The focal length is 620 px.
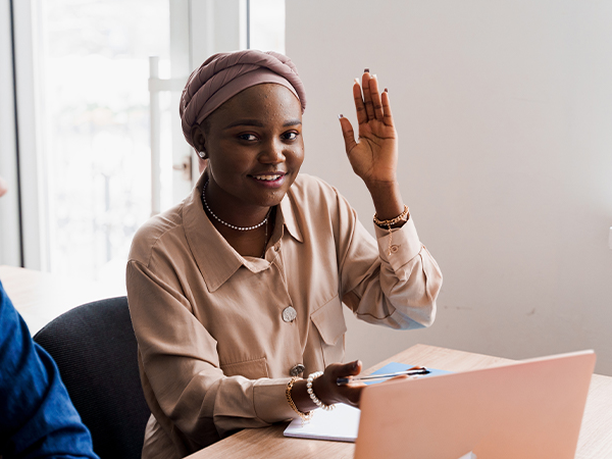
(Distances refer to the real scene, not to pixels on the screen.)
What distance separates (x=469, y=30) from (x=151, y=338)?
1.36 m

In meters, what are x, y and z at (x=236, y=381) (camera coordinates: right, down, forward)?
(-0.12, 0.26, 1.06)

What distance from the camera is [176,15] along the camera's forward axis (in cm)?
264

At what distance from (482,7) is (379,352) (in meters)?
1.18

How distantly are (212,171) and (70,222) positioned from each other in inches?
90.3

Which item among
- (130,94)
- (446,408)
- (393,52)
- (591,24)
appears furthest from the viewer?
(130,94)

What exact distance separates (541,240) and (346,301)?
717 millimetres

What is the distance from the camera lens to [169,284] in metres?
1.15

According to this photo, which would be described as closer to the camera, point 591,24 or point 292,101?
point 292,101

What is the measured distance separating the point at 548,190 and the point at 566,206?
7cm

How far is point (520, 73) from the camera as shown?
183cm

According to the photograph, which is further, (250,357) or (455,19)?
(455,19)

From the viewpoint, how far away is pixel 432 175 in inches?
79.2

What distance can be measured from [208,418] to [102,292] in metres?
1.50

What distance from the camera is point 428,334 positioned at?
208 centimetres

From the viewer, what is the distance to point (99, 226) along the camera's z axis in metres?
3.15

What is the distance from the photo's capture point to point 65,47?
121 inches

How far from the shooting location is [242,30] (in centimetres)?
251

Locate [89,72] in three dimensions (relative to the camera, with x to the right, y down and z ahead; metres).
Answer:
(-1.05, -0.76, 3.02)

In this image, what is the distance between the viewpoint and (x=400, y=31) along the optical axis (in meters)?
2.03

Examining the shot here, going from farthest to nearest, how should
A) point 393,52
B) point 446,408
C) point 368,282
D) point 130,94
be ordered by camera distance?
point 130,94
point 393,52
point 368,282
point 446,408

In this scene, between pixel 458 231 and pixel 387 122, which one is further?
pixel 458 231

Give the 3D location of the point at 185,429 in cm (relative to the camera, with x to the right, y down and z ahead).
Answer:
(-22, 36, 112)
